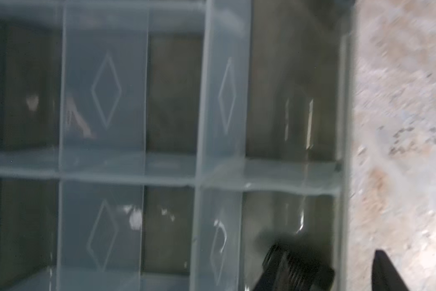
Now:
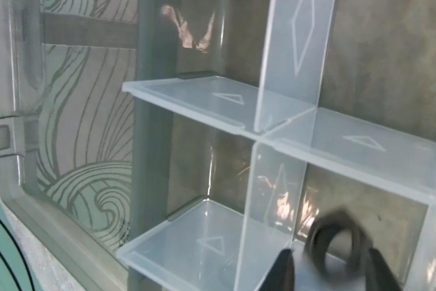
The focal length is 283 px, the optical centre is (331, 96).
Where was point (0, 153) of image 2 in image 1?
out of view
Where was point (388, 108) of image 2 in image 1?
hidden
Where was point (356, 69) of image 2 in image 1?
[171, 117]
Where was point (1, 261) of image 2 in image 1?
out of view
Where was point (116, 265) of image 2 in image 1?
out of view
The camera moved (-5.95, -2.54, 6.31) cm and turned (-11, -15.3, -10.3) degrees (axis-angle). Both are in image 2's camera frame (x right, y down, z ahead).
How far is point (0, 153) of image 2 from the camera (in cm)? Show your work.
Same point in image 1: out of view, so can't triangulate
Depth ≈ 23.4 cm
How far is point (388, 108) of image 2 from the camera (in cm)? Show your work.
Same point in image 1: hidden, so can't triangulate
Depth ≈ 13.1 cm
